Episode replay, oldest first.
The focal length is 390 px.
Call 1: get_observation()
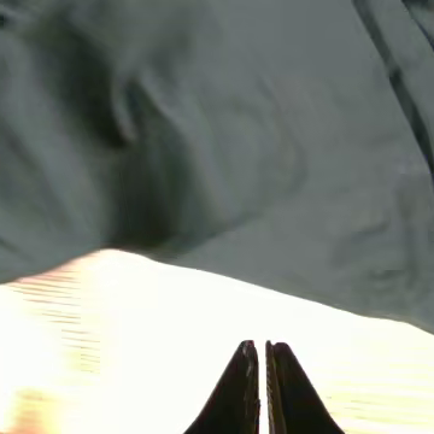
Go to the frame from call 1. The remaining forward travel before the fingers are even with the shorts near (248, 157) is 14.6 centimetres.
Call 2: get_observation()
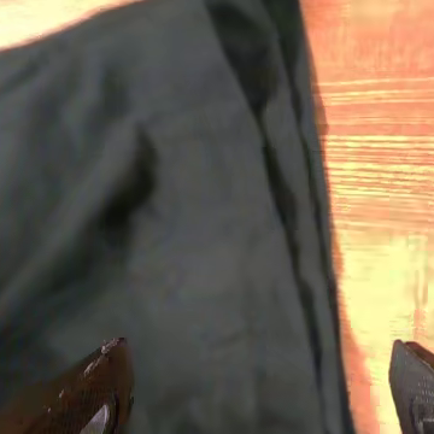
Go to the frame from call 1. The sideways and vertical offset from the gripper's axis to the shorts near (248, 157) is 1.3 centimetres left and 0.8 centimetres up.
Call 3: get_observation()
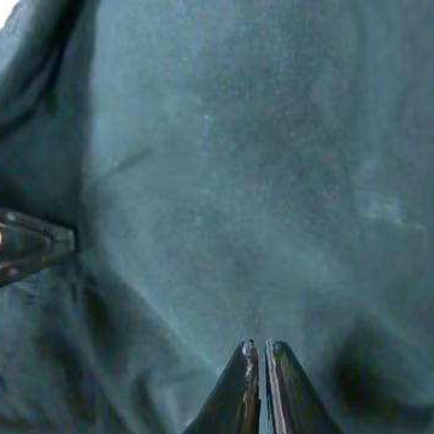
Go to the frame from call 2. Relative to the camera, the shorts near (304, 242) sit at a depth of 18.6 centimetres.
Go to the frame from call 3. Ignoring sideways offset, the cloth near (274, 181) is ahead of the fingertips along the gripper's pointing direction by 8.1 centimetres.
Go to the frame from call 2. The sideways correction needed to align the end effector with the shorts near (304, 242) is 1.6 centimetres right.
